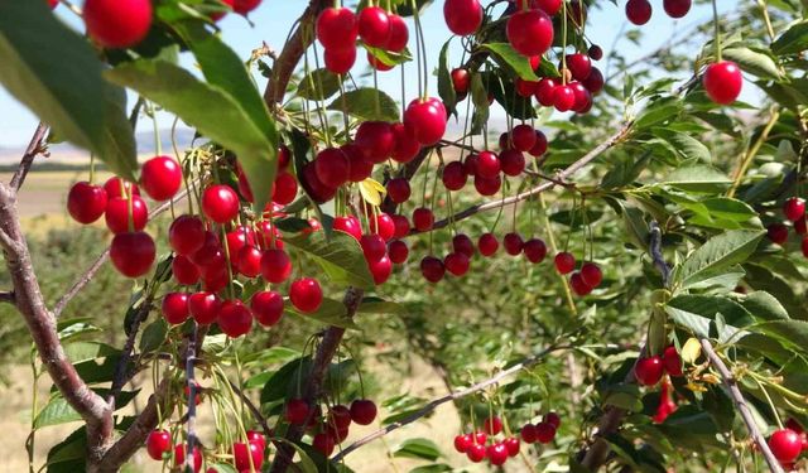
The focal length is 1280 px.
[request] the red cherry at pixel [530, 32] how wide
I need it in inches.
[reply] 0.8 in
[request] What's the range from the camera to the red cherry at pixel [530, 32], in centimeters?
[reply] 54.6 cm
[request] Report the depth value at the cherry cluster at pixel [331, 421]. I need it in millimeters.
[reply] 722 mm
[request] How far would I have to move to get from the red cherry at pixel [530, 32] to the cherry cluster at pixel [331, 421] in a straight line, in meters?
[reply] 0.277 m
